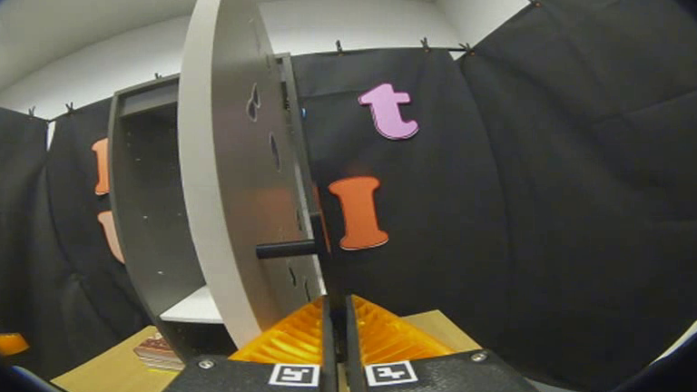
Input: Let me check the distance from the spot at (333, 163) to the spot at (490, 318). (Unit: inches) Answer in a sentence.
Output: distance from the spot at (333, 163) to the spot at (490, 318) is roughly 37.6 in
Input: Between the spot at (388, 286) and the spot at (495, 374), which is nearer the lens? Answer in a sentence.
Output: In the comparison between the spot at (495, 374) and the spot at (388, 286), the closer to the camera is the spot at (495, 374).
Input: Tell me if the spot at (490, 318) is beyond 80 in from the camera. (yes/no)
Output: no
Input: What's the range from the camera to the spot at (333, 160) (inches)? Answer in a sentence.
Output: From the viewpoint of this photo, the spot at (333, 160) is 35.5 in away.
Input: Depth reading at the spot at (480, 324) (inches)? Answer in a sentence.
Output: The camera depth at the spot at (480, 324) is 36.1 in.
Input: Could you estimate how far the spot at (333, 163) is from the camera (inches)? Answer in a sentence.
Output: The distance between the lens and the spot at (333, 163) is 35.5 in.
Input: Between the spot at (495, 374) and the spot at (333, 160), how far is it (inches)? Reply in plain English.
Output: Straight-line distance, the spot at (333, 160) to the spot at (495, 374): 34.4 in.
